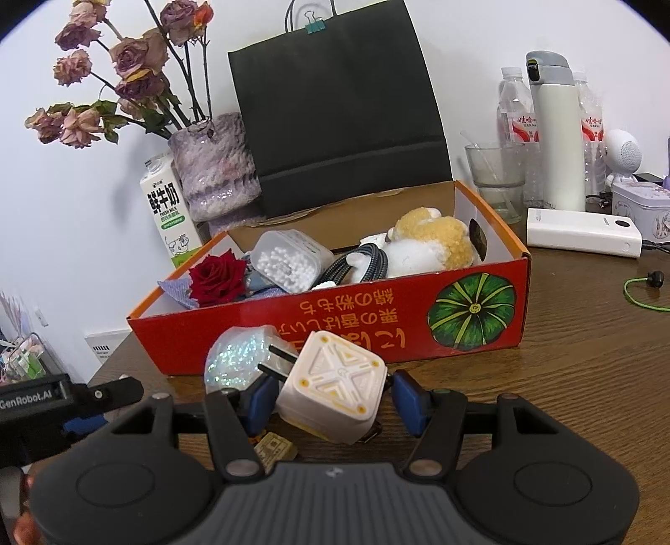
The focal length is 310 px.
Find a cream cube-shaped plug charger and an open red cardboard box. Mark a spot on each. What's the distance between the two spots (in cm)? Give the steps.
Cream cube-shaped plug charger: at (333, 396), depth ≈ 11.6 cm
Open red cardboard box: at (377, 319), depth ≈ 19.6 cm
Offset across the image ≈ 3.7 cm
Depth offset = 19.6 - 11.6 = 8.0 cm
Straight-line distance = √(offset across the image² + depth offset²) = √(3.7² + 8.0²) = 8.8 cm
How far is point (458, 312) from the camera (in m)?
0.185
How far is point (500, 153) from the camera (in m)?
0.322
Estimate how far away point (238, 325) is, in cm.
21.5
